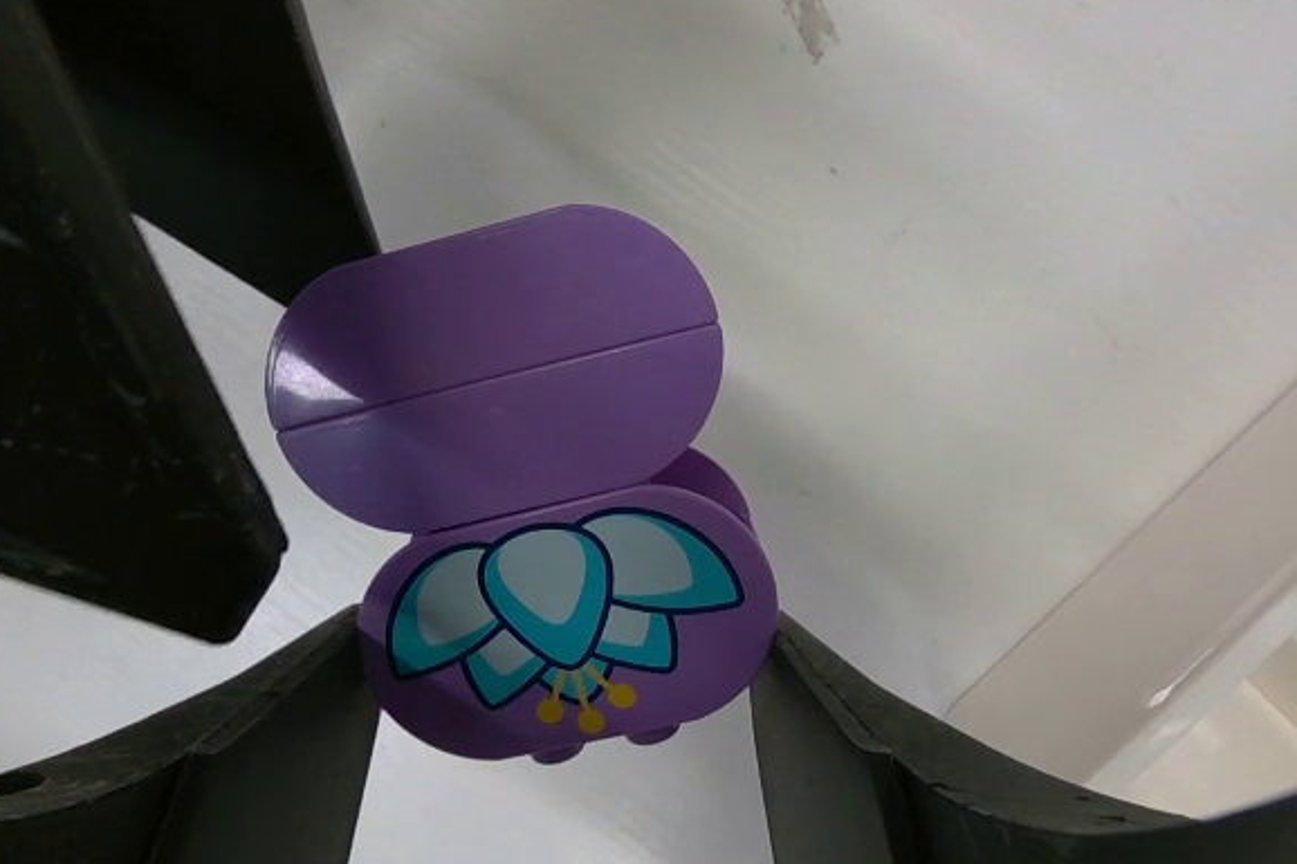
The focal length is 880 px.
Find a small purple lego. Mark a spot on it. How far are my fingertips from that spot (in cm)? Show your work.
Where the fingertips would meet: at (564, 629), depth: about 14.9 cm
Small purple lego: at (497, 393), depth: about 11.8 cm
Ahead = object depth - fingertip depth = 11.8 - 14.9 = -3.1 cm
Right of the fingertips: about -0.8 cm
Down from the fingertips: about -3.5 cm
Straight-line distance = sqrt(ahead^2 + right^2 + down^2) = sqrt((-3.1)^2 + (-0.8)^2 + (-3.5)^2) = 4.7 cm
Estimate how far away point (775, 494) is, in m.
0.27
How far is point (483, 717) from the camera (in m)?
0.13
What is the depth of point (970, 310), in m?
0.26
